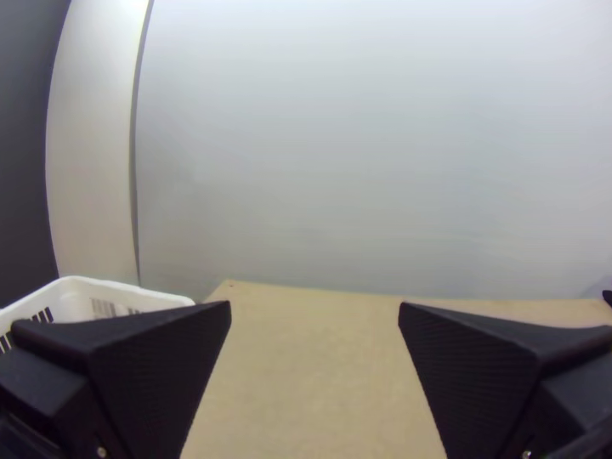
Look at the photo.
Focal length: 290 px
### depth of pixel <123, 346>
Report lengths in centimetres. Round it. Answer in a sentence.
Pixel <123, 346> sits 5 cm from the camera.

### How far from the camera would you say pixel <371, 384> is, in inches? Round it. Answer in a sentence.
Pixel <371, 384> sits 12 in from the camera.

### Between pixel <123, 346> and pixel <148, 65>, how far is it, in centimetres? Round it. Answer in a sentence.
The vector from pixel <148, 65> to pixel <123, 346> has a length of 92 cm.

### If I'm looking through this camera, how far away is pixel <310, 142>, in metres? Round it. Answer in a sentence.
The distance from the camera to pixel <310, 142> is 0.65 m.

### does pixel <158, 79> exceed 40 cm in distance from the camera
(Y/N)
Y

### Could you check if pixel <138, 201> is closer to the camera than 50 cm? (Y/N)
N

